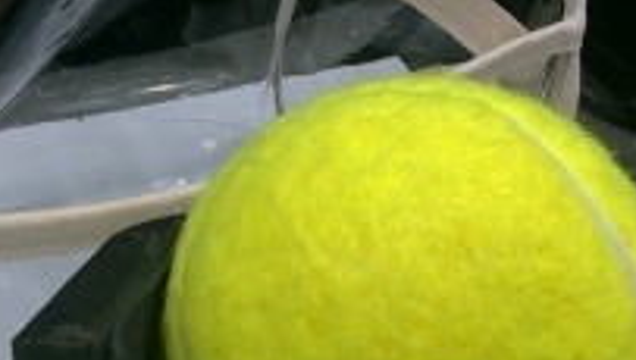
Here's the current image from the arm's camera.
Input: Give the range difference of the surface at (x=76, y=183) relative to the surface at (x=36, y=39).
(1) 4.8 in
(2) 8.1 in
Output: 1
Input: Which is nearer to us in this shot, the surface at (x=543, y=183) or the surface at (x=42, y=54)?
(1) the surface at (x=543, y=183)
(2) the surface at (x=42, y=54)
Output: 1
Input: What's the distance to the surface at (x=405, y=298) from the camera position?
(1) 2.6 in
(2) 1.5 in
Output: 1
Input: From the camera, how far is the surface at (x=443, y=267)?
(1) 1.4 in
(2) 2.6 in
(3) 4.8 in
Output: 2
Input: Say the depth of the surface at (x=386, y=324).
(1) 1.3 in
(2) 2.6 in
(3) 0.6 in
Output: 2
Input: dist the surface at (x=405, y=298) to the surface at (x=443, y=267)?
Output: 0.2 in
